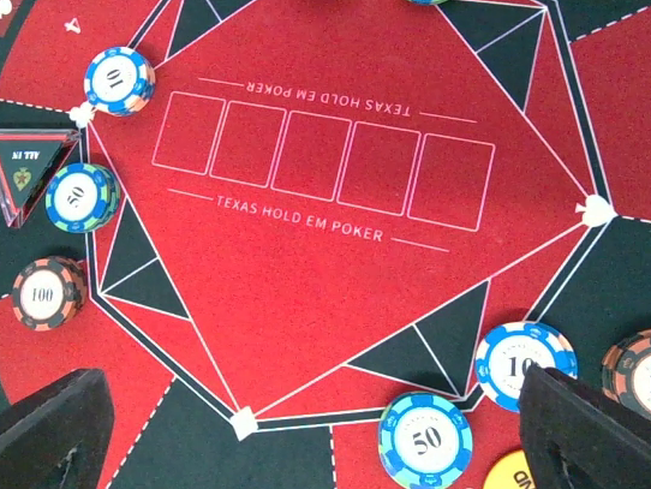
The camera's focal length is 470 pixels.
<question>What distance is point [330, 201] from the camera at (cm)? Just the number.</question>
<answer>24.9</answer>
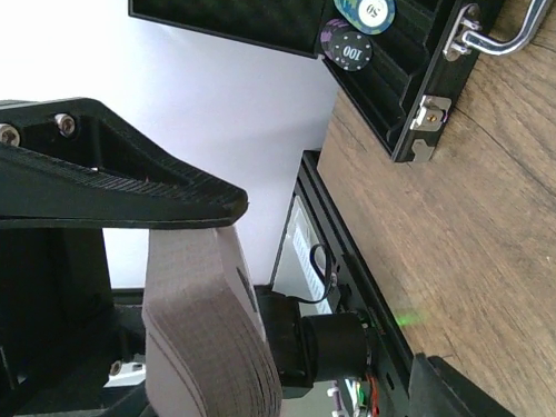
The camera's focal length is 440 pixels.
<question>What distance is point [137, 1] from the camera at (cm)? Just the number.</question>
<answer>46.0</answer>
